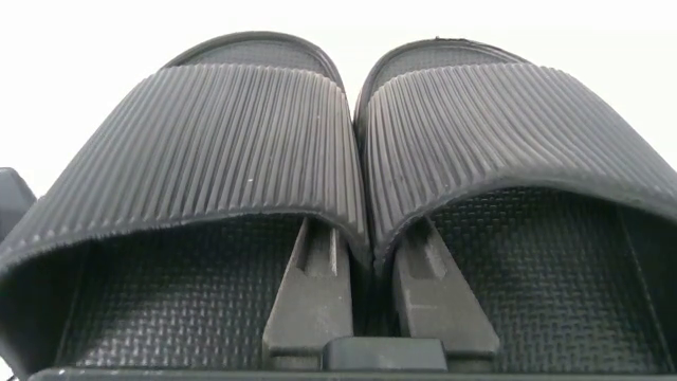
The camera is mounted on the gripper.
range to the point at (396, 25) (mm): 315
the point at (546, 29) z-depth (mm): 305
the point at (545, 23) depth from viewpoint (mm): 306
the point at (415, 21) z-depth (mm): 318
